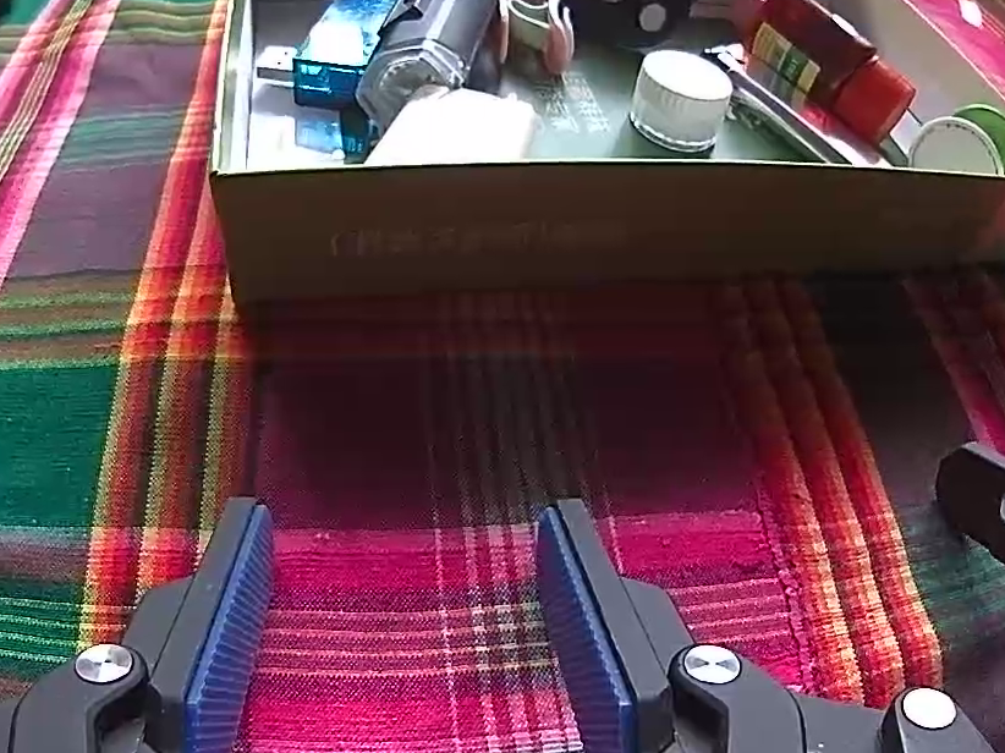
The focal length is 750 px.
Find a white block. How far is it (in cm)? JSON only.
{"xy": [459, 132], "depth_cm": 16.4}
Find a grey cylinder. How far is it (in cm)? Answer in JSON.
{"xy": [434, 40], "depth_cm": 17.8}
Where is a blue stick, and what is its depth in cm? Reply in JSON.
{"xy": [336, 47], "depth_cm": 19.8}
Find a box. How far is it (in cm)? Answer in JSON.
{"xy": [648, 230], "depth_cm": 15.2}
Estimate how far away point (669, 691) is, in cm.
7.2
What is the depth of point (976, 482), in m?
0.119
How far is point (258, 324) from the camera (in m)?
0.156
